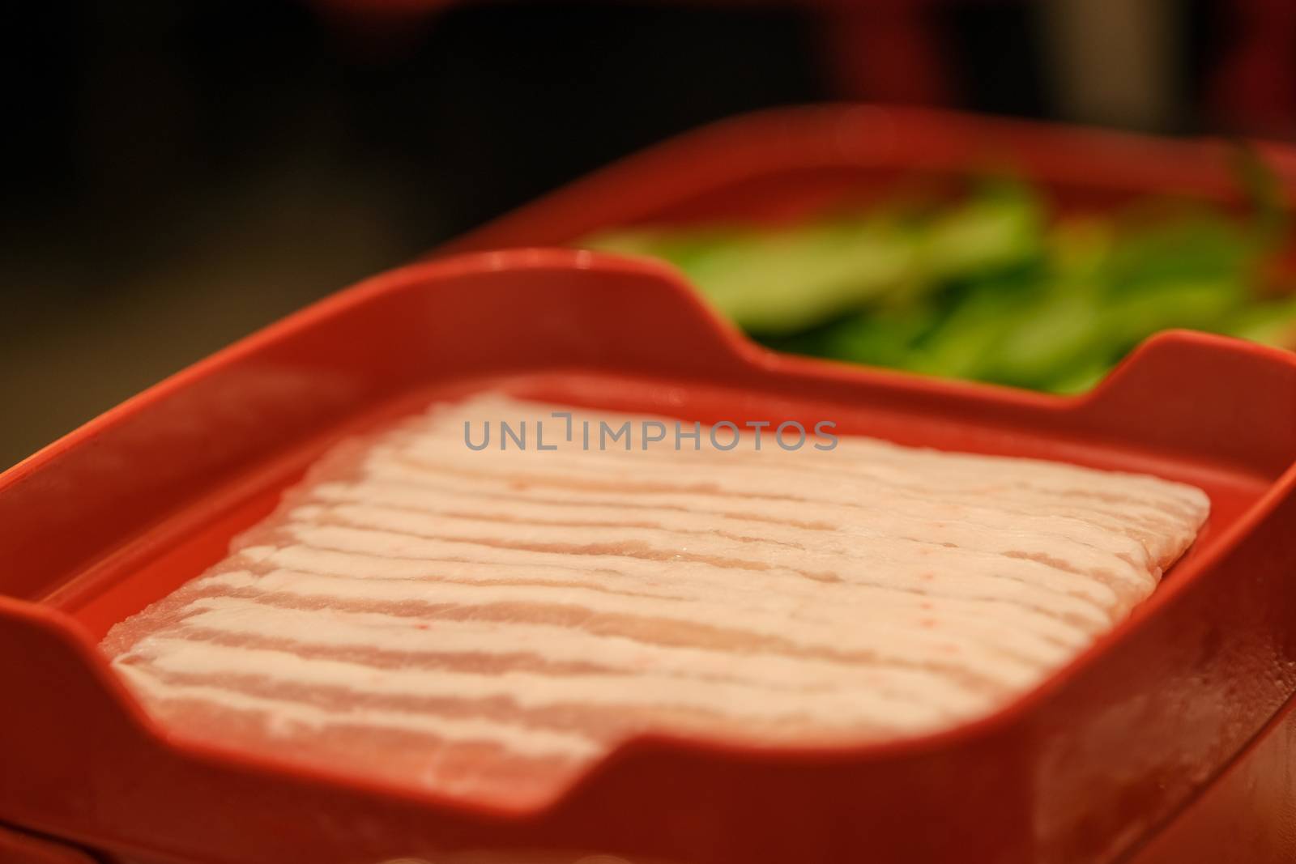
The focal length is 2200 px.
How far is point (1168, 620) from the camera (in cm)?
25.9
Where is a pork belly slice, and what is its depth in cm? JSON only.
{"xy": [639, 596], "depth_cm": 28.2}
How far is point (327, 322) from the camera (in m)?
0.34
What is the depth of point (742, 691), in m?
0.26
